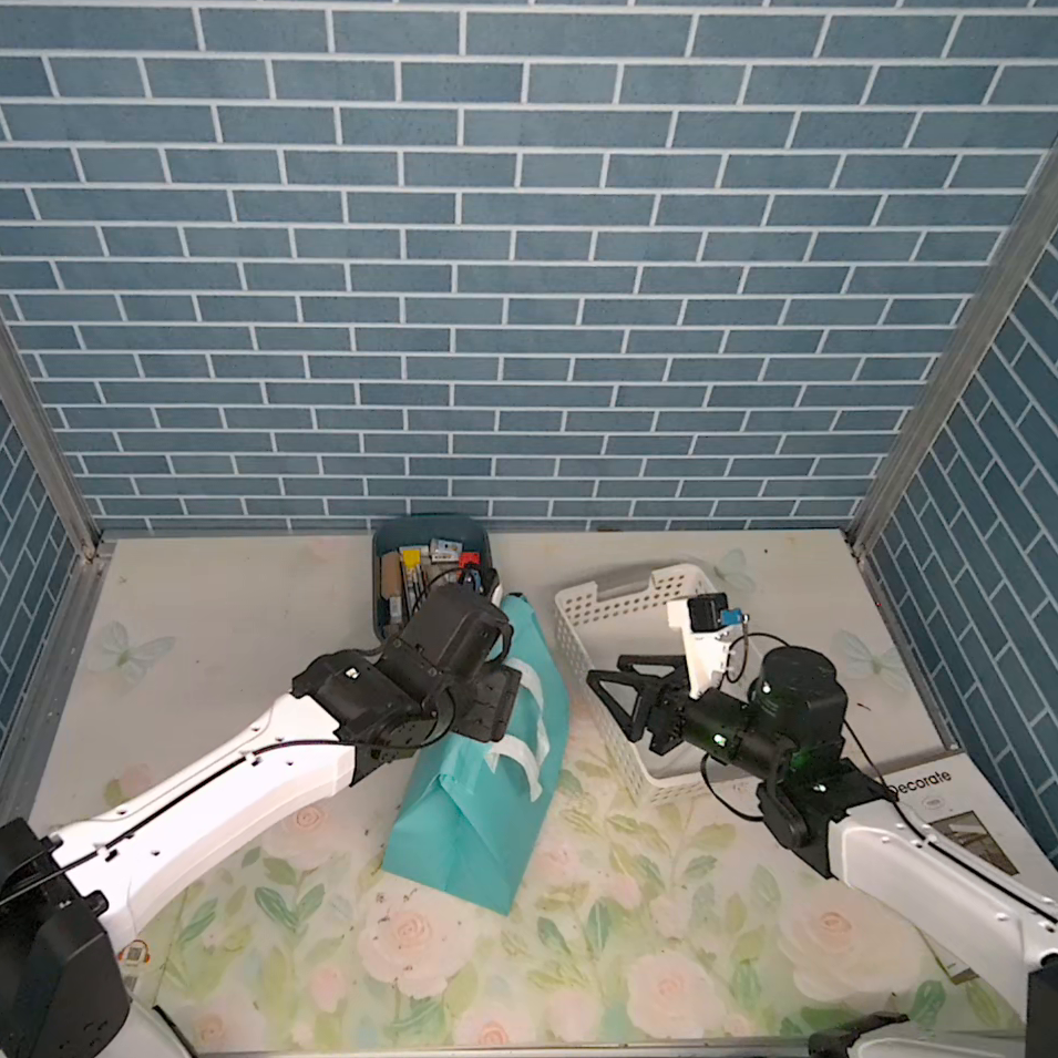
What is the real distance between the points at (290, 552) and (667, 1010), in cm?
78.9
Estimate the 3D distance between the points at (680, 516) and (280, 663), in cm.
64.2
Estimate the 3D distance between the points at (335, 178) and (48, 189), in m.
0.31
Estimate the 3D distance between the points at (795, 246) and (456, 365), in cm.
41.4
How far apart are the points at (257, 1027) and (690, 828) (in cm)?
51.4
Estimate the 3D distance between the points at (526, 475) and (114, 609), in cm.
62.0
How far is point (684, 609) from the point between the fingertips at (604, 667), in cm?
11.6
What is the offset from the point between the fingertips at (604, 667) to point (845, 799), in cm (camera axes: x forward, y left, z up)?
-18.7, -15.1, -8.8
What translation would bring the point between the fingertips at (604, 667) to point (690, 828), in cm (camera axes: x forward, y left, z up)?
12.3, -12.4, -19.5
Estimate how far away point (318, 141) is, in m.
0.84
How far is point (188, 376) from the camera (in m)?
1.06
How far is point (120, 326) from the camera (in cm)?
100.8
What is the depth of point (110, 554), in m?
1.22
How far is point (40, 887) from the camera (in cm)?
48.0
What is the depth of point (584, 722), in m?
1.03
